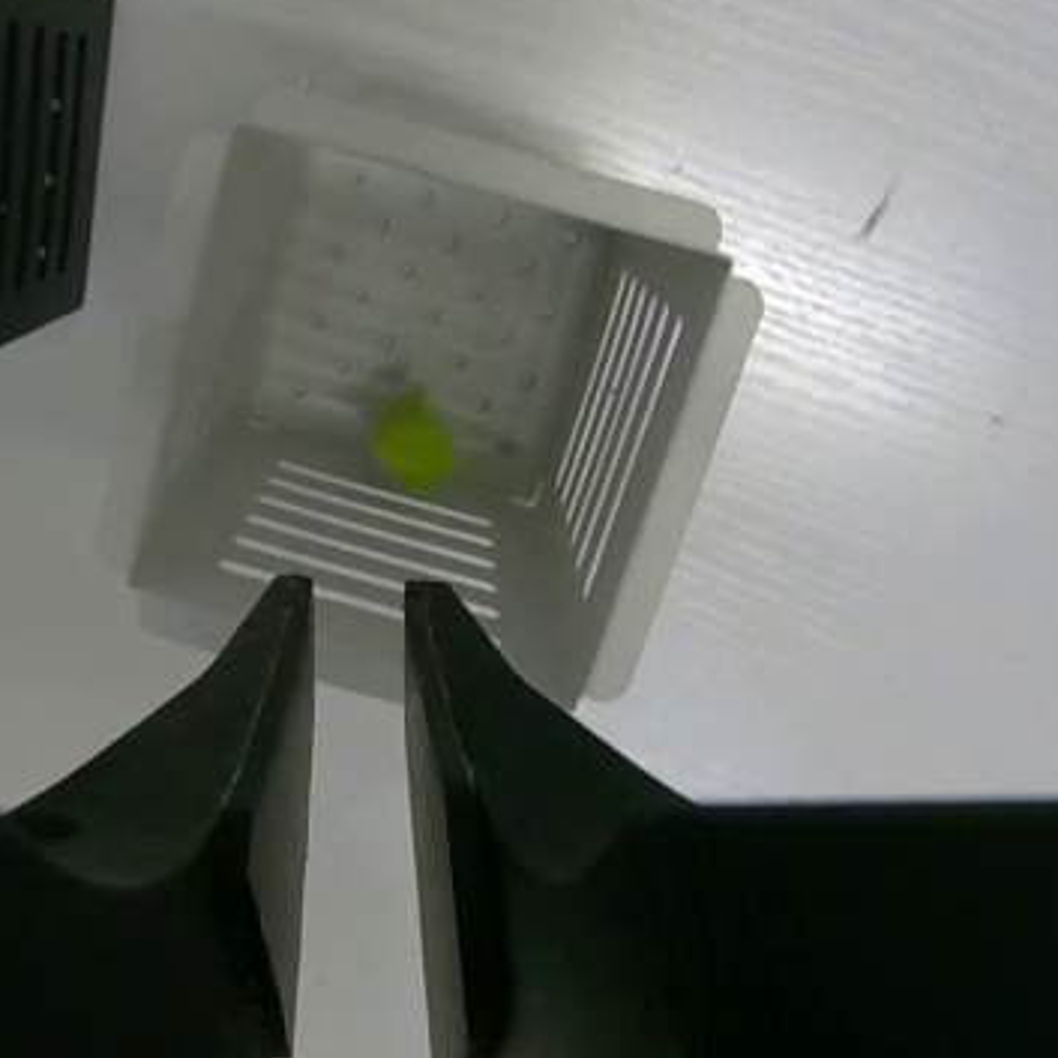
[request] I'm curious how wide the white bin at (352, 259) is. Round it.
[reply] 8 cm
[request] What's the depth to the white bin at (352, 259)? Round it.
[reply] 27 cm
